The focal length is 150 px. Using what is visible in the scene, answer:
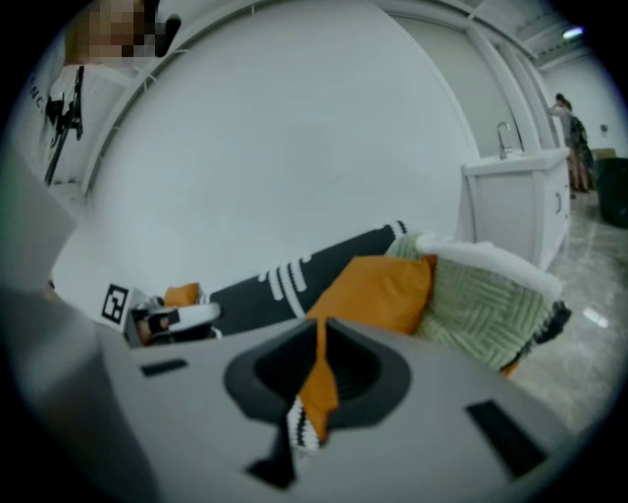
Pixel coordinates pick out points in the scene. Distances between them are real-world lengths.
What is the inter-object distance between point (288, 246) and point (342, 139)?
1.975 ft

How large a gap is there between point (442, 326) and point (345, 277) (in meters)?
0.32

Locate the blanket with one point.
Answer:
[486, 305]

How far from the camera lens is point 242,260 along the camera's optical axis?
79.0 centimetres

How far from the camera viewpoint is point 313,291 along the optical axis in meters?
0.70

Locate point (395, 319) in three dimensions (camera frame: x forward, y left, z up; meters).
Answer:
(0.304, -0.182, -0.171)

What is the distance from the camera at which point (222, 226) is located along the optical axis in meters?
0.75

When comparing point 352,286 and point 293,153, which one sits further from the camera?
point 293,153

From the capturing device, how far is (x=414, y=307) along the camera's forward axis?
31.1 cm

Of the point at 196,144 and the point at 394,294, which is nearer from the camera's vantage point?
the point at 394,294

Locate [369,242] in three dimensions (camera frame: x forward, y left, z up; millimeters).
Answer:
(682, -243, 23)

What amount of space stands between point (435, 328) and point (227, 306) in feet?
3.23

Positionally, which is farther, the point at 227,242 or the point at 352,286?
the point at 227,242

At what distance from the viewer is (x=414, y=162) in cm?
62.7

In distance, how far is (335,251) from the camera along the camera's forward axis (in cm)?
71.3

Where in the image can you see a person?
(568, 128)

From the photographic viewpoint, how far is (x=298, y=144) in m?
0.63

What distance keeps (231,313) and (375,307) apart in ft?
2.77

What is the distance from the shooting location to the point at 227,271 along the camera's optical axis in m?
0.81

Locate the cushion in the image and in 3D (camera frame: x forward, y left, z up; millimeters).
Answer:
[378, 290], at (355, -153, -111)
